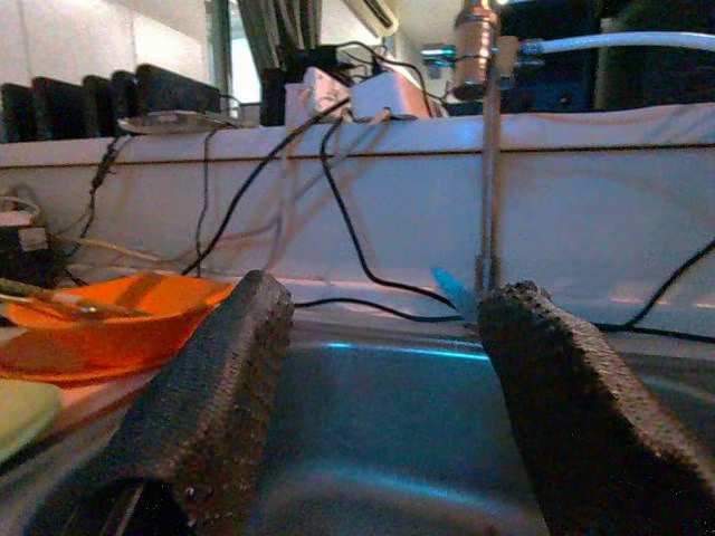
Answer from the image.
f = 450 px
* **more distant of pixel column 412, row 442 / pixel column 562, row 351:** Pixel column 412, row 442
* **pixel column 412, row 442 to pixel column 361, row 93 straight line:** 379 mm
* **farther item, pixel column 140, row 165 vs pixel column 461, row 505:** Pixel column 140, row 165
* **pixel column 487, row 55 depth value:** 265 mm
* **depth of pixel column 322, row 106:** 541 mm
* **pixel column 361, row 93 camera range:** 485 mm
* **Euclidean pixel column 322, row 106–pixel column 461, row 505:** 470 mm
